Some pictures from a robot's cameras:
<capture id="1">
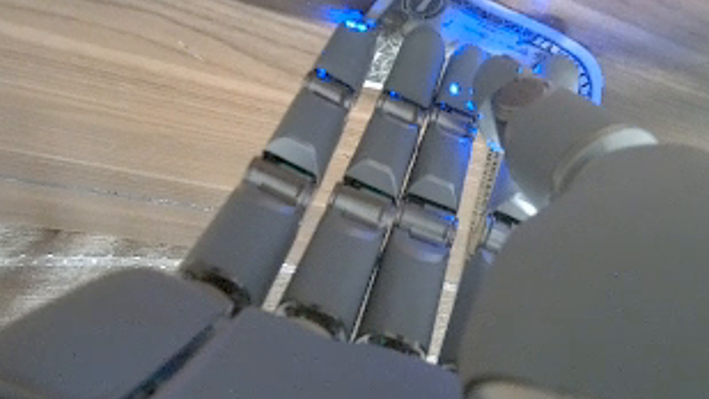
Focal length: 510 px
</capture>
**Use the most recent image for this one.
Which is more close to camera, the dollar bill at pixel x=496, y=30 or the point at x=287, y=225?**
the point at x=287, y=225

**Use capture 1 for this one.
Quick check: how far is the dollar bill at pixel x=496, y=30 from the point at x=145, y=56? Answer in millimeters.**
138 mm

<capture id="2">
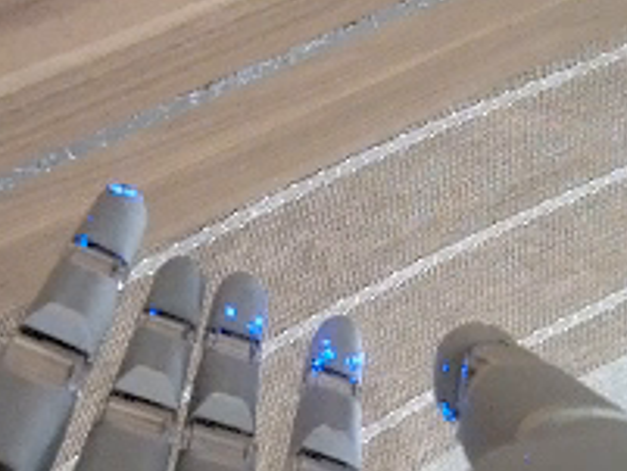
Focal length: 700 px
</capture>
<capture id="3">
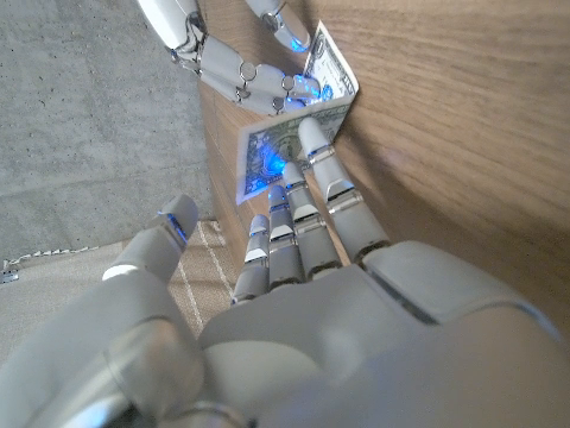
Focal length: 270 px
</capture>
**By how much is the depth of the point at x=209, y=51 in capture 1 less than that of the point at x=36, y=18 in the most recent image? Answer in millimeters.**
373 mm

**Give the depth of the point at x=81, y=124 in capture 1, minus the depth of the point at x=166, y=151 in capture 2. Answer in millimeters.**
-114 mm

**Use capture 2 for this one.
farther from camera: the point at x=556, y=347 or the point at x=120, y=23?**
the point at x=556, y=347

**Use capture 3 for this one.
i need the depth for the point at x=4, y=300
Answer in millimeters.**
720 mm

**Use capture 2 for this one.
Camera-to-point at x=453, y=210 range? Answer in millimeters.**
700 mm

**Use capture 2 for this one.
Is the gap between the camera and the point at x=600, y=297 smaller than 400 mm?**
no

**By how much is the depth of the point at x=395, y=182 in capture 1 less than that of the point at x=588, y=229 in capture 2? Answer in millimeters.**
621 mm

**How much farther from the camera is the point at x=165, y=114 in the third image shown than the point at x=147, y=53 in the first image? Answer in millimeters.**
579 mm

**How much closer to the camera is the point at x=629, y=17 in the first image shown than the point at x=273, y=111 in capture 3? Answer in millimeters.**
97 mm

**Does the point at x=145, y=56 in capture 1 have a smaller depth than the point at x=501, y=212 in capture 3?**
no

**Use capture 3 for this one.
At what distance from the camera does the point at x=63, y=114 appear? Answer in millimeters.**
682 mm

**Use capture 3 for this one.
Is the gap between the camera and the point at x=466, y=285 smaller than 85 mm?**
yes

